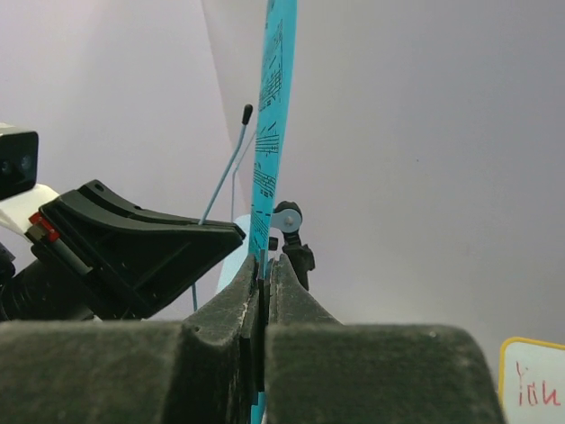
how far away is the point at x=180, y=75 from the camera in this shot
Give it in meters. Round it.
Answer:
0.90 m or so.
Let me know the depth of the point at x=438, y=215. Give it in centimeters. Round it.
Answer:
It's roughly 68 cm from the lens.
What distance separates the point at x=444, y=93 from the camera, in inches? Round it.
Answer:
Depth: 23 in.
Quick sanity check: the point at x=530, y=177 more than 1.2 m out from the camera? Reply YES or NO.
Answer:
NO
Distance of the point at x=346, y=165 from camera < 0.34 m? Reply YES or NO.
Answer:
NO
